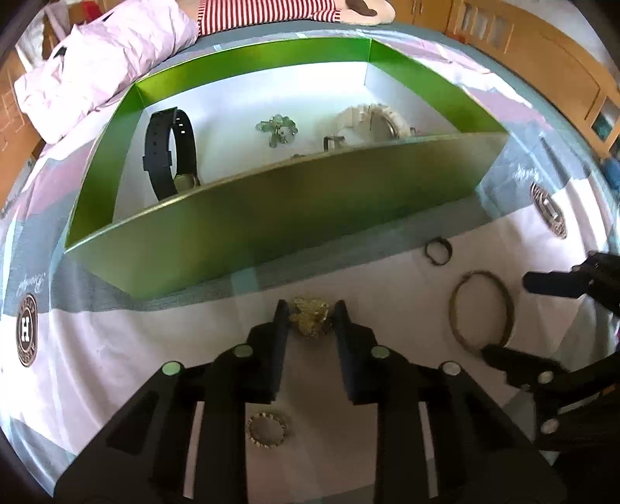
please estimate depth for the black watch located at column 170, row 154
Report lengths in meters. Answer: I'd say 0.125 m.
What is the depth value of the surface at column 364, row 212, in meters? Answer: 0.133 m from the camera.
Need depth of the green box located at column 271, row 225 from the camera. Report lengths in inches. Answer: The camera is 4.3 in from the green box located at column 271, row 225.
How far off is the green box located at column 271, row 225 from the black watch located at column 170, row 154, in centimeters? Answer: They're about 8.7 cm apart.
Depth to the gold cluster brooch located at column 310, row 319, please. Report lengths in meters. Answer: About 0.119 m from the camera.
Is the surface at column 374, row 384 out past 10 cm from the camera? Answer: Nope
